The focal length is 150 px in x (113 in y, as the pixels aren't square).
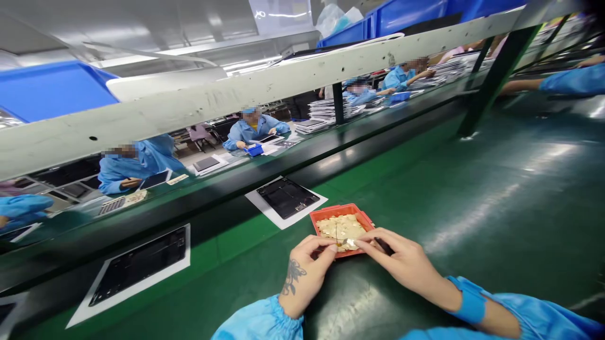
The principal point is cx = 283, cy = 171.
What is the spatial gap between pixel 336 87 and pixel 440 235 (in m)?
1.134

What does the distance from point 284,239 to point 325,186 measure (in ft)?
0.942

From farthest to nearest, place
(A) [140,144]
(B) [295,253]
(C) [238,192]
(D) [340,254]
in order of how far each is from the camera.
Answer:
(A) [140,144] > (C) [238,192] > (D) [340,254] > (B) [295,253]

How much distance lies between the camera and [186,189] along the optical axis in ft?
2.942

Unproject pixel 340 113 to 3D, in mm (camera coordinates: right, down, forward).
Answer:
(424, -570, 1122)

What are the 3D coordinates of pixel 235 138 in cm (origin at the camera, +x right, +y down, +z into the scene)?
(-43.8, -39.3, 137.6)

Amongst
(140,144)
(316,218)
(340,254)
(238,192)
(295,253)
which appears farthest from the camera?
(140,144)

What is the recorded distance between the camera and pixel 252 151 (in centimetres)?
104.9

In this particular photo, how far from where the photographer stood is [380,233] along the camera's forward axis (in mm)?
240

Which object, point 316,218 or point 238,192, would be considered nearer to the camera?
point 316,218

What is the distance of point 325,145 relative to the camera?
1218 mm

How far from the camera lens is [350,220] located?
0.402 m

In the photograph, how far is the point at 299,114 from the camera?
181.24 inches

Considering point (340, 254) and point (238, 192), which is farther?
point (238, 192)

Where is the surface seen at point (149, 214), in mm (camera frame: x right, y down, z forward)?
(-647, 275, 727)

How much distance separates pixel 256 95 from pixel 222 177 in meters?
0.876

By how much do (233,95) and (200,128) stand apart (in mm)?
4505

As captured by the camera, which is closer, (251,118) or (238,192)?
(238,192)

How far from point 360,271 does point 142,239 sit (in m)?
0.747

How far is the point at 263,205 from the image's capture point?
1.860 feet

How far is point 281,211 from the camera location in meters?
0.516

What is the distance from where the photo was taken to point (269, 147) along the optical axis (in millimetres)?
1120

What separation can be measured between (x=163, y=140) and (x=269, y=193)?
904 millimetres
